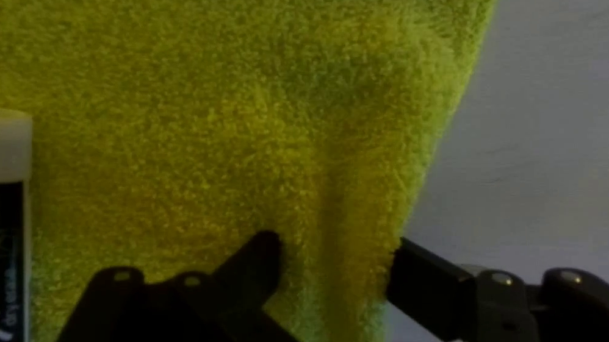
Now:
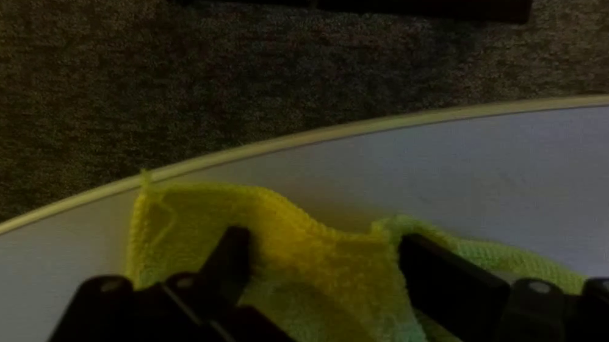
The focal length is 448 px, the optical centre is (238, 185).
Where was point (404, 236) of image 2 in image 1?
moved
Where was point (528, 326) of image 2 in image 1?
on the gripper
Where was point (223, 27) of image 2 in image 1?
out of view
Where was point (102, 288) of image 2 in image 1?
on the gripper
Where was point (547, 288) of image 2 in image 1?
on the gripper
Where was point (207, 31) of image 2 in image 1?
out of view
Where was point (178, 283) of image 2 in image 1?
on the gripper
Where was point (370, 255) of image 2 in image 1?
moved
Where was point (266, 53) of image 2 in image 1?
out of view
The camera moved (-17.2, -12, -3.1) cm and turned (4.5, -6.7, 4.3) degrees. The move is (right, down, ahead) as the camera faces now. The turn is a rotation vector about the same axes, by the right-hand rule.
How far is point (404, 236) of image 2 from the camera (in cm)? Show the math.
In image 1: it moved, so can't triangulate
Depth ≈ 15.0 cm
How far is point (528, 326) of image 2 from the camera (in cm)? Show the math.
In image 1: it moves with the camera, so can't triangulate
Depth ≈ 9.4 cm
